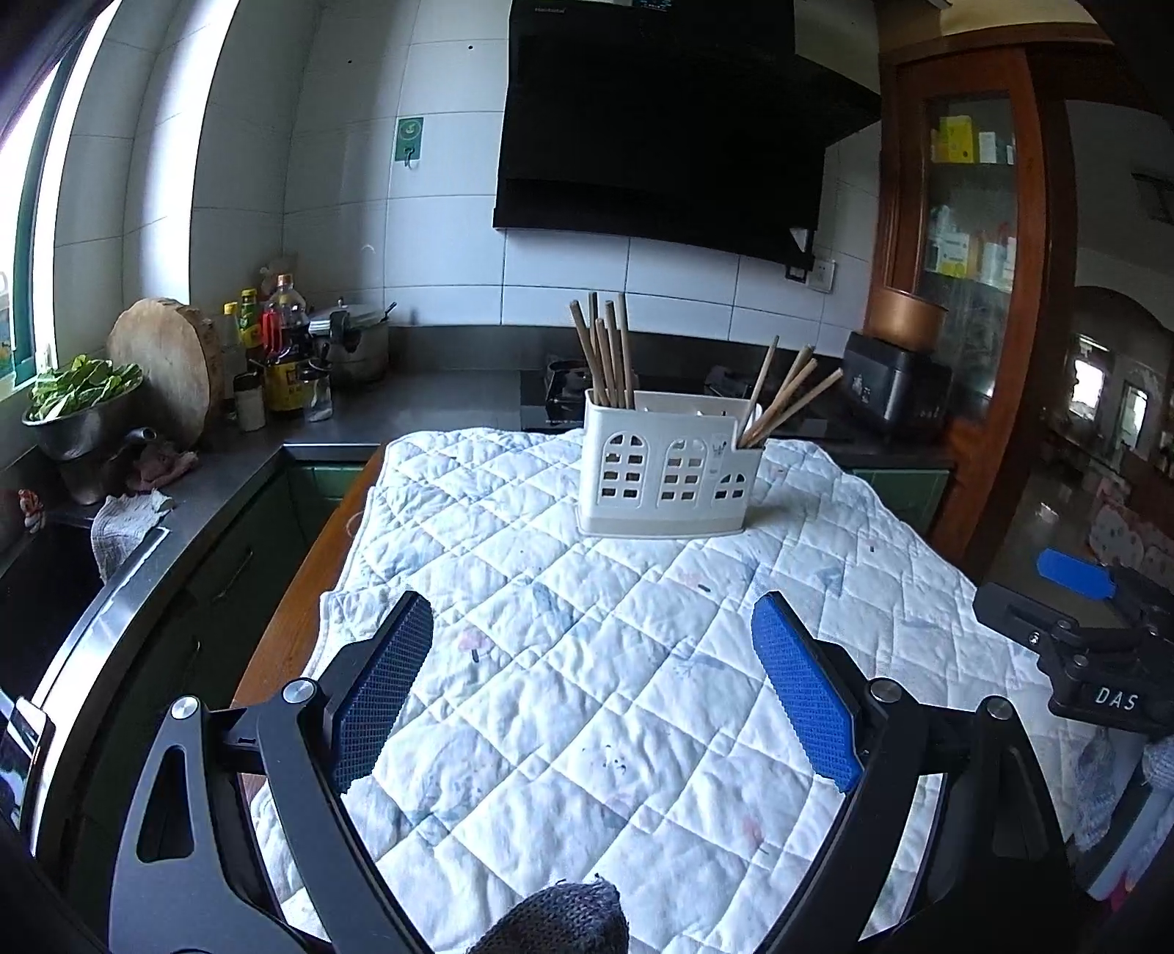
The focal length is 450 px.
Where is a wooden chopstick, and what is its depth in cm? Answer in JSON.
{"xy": [768, 359], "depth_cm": 48.2}
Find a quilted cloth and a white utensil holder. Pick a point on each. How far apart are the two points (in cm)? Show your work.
Quilted cloth: at (593, 717), depth ≈ 27.9 cm
White utensil holder: at (662, 468), depth ≈ 44.9 cm
Gap across the image ≈ 18.6 cm
Depth gap = 44.9 − 27.9 = 17.0 cm
Distance = √(gap across the image² + depth gap²) = √(18.6² + 17.0²) = 25.2 cm
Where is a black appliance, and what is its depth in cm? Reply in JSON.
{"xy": [894, 389], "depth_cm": 92.4}
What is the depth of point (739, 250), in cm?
108.3
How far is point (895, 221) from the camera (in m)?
1.060
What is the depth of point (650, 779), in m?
0.235
